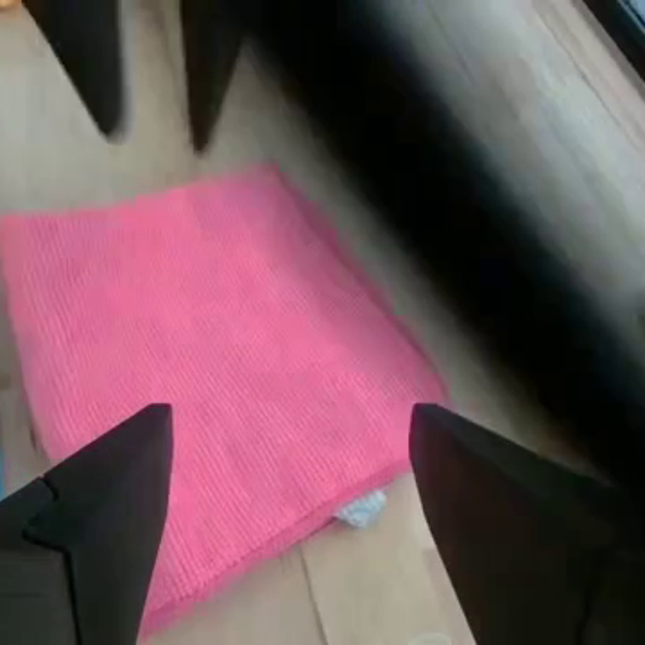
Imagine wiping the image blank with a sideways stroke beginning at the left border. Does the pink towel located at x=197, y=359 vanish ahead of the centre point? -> yes
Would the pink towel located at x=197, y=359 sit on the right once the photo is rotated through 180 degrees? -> yes
